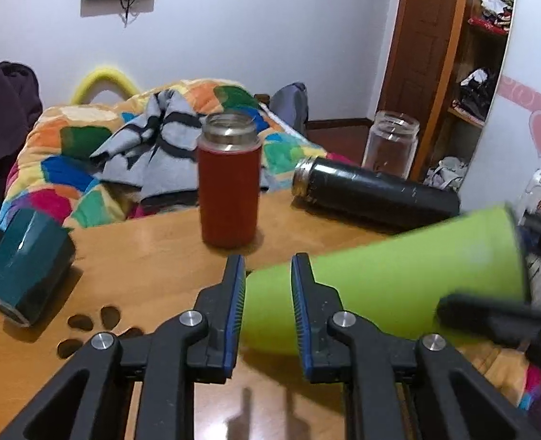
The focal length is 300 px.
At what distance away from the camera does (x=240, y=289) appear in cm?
10.3

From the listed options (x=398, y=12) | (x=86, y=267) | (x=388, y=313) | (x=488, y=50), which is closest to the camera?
(x=388, y=313)

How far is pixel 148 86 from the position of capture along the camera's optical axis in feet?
4.88

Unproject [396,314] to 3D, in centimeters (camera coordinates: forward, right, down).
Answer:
(11.0, 5.2, 4.0)

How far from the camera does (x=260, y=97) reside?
1.25 metres

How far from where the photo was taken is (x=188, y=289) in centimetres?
24.9

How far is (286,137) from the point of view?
2.580 ft

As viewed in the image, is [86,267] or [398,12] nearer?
[86,267]

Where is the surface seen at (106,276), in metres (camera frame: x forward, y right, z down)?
(0.246, -0.155, 0.057)

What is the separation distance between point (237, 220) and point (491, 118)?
1.41 m

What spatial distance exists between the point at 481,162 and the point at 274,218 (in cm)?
134.1

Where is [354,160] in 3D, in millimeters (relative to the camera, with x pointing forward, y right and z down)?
(1954, 586, -405)

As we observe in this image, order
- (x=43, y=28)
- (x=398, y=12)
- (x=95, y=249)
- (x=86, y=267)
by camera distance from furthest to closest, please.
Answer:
1. (x=398, y=12)
2. (x=43, y=28)
3. (x=95, y=249)
4. (x=86, y=267)

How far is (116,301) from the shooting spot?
22.5cm

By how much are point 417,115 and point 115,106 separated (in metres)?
2.13

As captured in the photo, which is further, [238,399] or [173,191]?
[173,191]

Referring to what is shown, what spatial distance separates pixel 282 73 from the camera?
6.075 ft

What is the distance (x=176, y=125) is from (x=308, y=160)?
318 mm

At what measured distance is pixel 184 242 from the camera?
300mm

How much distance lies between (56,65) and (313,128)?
1939 millimetres

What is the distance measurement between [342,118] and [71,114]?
2184mm

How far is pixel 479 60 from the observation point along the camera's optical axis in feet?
3.84

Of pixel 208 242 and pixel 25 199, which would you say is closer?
pixel 208 242
